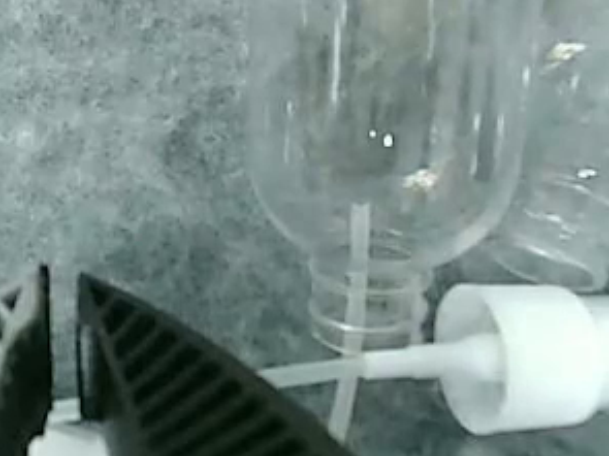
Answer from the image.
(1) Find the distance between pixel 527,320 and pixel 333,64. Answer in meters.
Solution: 0.051 m.
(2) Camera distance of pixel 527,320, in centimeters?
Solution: 13.9 cm.
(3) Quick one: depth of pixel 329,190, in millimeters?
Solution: 154 mm.
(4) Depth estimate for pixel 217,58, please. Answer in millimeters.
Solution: 157 mm.
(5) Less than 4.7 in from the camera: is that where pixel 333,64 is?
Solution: No.
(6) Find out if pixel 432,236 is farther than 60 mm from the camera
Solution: Yes.
